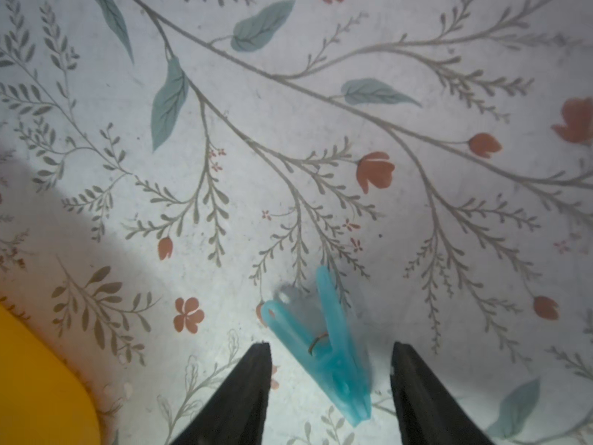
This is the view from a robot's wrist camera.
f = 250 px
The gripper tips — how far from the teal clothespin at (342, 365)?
The teal clothespin at (342, 365) lies roughly 8 millimeters from the fingertips.
